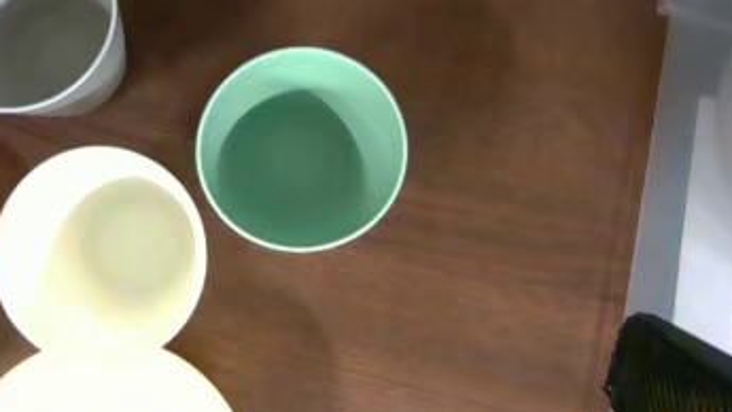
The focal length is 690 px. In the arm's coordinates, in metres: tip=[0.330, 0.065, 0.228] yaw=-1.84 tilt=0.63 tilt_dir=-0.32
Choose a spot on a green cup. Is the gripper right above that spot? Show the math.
Green cup: at (300, 145)
Spot straight below the gripper: (266, 269)
Error right in the image ≈ 0.015 m
Error up in the image ≈ 0.060 m
Image right, in the arm's axes = (cos(yaw), sin(yaw)) = (cos(-1.84), sin(-1.84)) = (-0.266, -0.964)
Image up, in the arm's axes = (-sin(yaw), cos(yaw)) = (0.964, -0.266)
Move = error right × image right + error up × image up = 0.015 × (-0.266, -0.964) + 0.060 × (0.964, -0.266) = (0.054, -0.030) m
Target = tip + move = (0.330, 0.065) + (0.054, -0.030) = (0.384, 0.035) m
Length of the move = √(0.054² + (-0.030)²) = 0.062 m
Lined up (within 0.02 m)? 0.062 ≥ 0.02, so no
